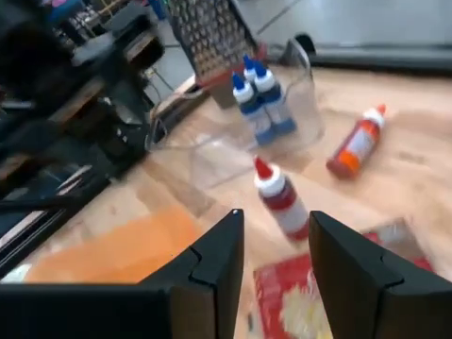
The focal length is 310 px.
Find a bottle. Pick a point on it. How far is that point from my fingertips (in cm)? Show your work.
Where the fingertips would meet: at (279, 223), depth ≈ 10.9 cm
Bottle: at (356, 148), depth ≈ 36.6 cm
Ahead = object depth − fingertip depth = 36.6 − 10.9 = 25.7 cm
Right of the fingertips ≈ 11.6 cm
Down from the fingertips ≈ -4.4 cm
Distance = √(ahead² + right² + down²) = √(25.7² + 11.6² + (-4.4)²) = 28.5 cm
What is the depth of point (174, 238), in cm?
41.7
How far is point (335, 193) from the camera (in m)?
0.374
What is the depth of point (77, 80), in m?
0.248
